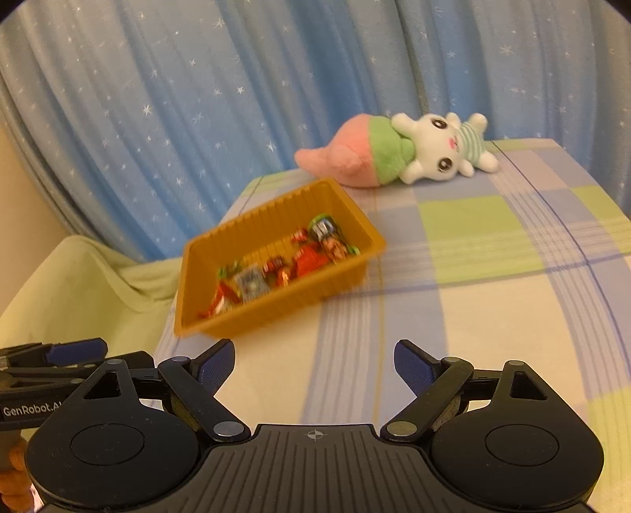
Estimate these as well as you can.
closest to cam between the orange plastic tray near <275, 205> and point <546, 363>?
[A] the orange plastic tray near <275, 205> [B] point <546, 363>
B

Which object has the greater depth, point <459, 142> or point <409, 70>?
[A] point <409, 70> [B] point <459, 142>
A

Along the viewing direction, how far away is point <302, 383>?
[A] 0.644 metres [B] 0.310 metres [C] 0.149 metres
B

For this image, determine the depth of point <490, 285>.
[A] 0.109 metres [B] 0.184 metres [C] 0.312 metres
C

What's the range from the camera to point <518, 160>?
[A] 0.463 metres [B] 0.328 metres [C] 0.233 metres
A

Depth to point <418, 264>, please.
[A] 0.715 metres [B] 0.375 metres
B

